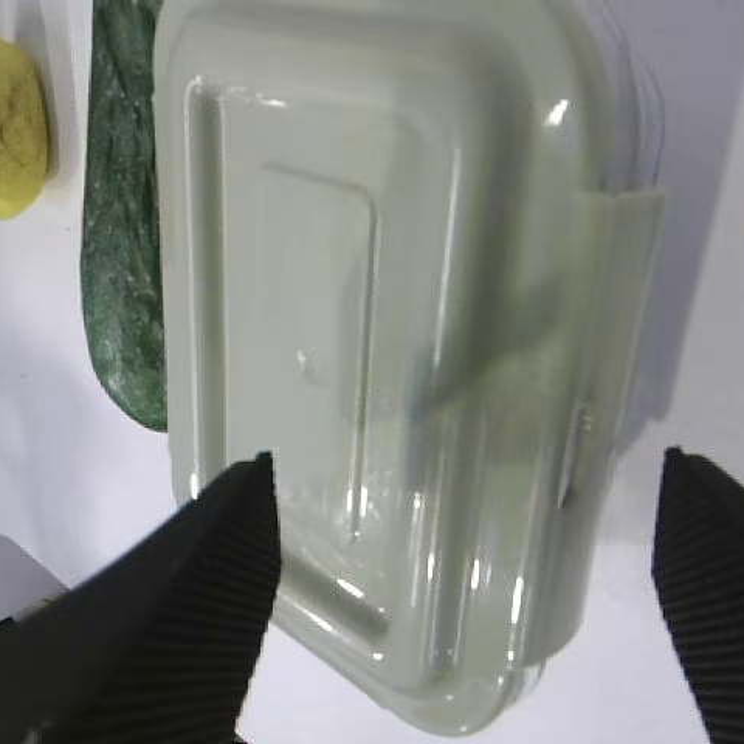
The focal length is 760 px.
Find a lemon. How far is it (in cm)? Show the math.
Location: (10, 148)
Opposite edges: (9, 44), (9, 217)
Size in pixels = 217 - 44 = 173 px
Actual size ≈ 6.3 cm
Distance from the camera = focal length · actual size / size in pixels = 760 · 6.3 / 173 = 27.7 cm
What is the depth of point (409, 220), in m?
0.12
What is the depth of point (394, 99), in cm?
11.2
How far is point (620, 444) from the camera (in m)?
0.17
